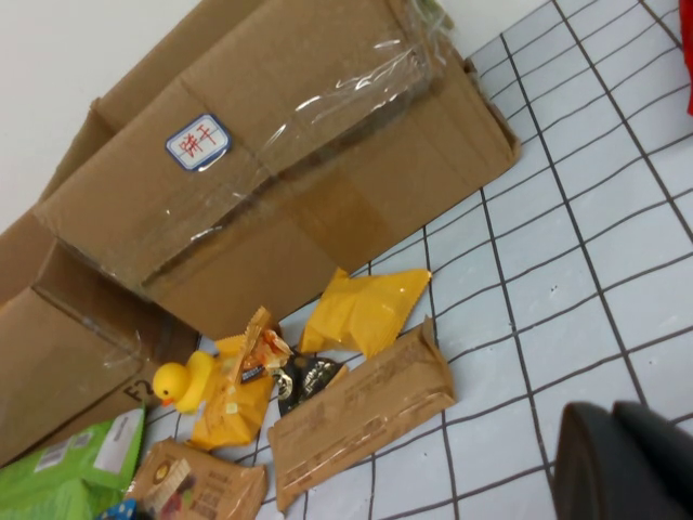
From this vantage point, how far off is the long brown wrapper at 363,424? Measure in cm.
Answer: Approx. 37.4 centimetres
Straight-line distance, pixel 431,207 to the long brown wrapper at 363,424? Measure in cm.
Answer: Approx. 17.4 centimetres
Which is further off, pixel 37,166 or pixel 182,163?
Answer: Pixel 37,166
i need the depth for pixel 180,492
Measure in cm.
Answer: Approx. 43.6 centimetres
